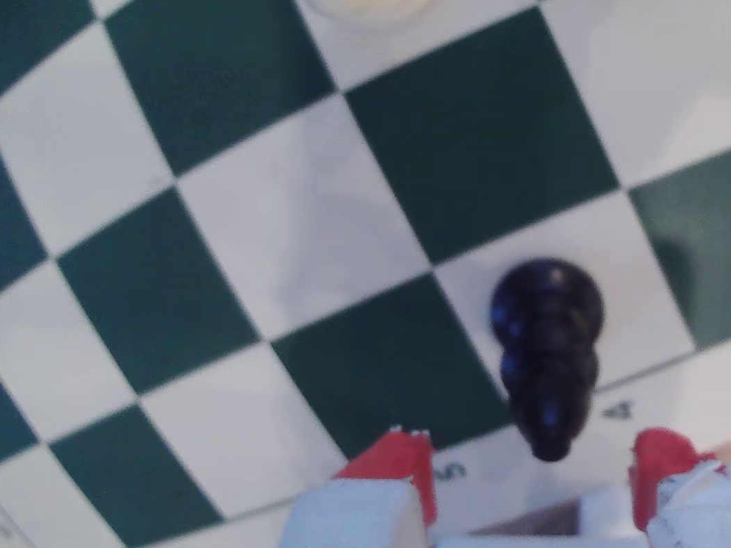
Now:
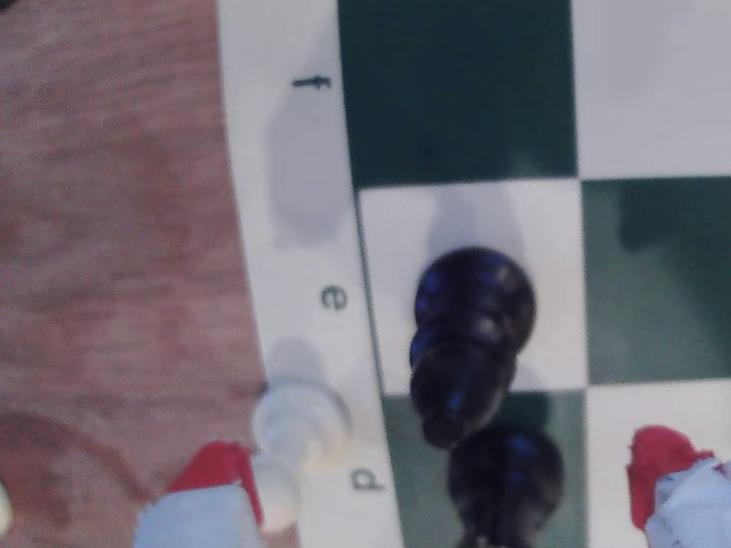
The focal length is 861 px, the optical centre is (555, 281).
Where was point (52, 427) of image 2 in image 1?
out of view
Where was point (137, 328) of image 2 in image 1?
out of view
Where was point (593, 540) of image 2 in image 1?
out of view
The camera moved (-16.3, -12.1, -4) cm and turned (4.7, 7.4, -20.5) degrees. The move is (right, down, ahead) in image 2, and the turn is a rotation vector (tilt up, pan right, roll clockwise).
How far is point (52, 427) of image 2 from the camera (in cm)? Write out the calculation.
Same point in image 1: out of view, so can't triangulate
Depth by eye ≈ 15.6 cm
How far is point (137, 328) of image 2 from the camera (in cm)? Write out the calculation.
Same point in image 1: out of view, so can't triangulate
Depth by eye ≈ 14.7 cm
